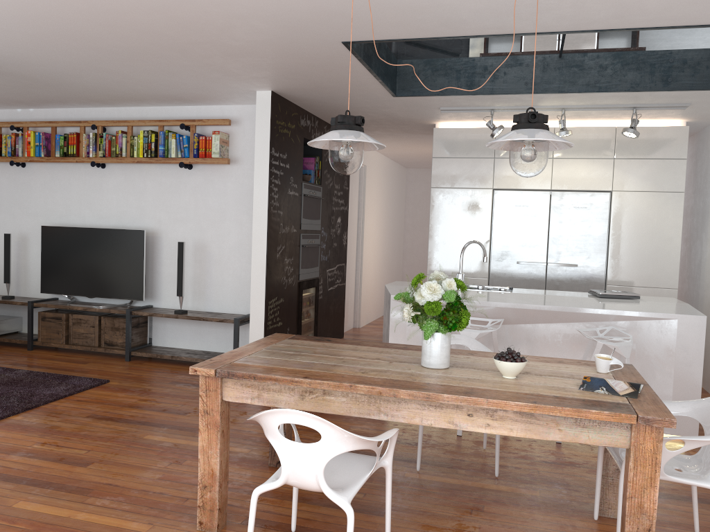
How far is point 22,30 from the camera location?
381cm

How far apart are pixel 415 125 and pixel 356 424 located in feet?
11.8

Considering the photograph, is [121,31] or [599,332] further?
[599,332]

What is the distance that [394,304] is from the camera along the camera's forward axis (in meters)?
4.62

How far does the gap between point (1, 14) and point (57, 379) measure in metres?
2.87

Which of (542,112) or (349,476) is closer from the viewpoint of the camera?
(349,476)

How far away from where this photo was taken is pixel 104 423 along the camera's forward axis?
408cm

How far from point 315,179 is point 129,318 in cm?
233

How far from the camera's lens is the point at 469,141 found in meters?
6.29

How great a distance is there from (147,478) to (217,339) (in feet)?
9.45

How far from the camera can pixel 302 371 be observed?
263 centimetres

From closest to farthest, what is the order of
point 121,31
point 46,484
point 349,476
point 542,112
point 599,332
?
point 349,476, point 46,484, point 121,31, point 599,332, point 542,112

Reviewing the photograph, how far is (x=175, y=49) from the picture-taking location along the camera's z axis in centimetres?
411

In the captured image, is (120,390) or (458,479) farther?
(120,390)

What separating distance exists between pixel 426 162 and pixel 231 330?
523cm

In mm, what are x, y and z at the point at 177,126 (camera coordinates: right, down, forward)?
(-1762, -1384, 6093)

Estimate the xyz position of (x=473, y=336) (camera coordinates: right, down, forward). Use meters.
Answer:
(0.81, 0.48, 4.17)

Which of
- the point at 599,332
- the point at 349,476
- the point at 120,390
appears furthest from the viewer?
the point at 120,390

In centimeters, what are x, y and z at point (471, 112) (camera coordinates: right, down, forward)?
(107, -141, 565)

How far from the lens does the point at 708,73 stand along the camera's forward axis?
4597 mm

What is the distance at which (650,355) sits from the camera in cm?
417

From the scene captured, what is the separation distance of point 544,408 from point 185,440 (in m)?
2.43

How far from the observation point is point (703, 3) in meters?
2.97
